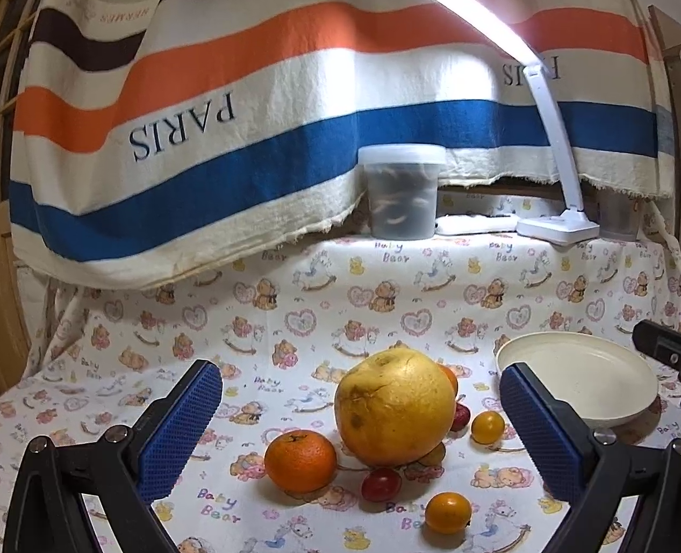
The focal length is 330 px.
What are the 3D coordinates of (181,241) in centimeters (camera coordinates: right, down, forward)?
(-16.3, -3.5, 30.7)

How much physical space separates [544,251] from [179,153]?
42.6 cm

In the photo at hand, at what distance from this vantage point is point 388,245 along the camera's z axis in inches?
13.75

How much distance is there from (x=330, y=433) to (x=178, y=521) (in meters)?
0.15

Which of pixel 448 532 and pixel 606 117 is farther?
pixel 606 117

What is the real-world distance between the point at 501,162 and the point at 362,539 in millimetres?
465

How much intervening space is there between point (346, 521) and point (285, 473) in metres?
0.05

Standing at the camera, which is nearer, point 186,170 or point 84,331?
point 186,170

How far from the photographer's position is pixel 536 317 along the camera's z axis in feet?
1.18

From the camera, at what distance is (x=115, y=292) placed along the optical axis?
1.204 feet

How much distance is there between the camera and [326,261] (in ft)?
1.15

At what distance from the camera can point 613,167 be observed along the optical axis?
29.7 centimetres

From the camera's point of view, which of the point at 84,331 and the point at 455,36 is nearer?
the point at 455,36

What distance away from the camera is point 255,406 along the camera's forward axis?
0.30m

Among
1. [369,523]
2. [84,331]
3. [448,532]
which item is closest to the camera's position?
[448,532]

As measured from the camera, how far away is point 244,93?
0.952 ft

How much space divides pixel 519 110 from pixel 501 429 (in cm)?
42.9

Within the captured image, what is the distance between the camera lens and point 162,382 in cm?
32.7

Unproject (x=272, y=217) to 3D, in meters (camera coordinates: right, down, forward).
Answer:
(-0.066, -0.057, 0.314)

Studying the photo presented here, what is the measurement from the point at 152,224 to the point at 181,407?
0.28m

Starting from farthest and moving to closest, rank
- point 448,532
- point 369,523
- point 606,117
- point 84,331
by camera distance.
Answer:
1. point 84,331
2. point 606,117
3. point 369,523
4. point 448,532

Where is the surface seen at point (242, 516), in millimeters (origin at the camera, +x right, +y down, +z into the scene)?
(-67, 158, 169)

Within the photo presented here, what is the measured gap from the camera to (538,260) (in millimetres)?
343
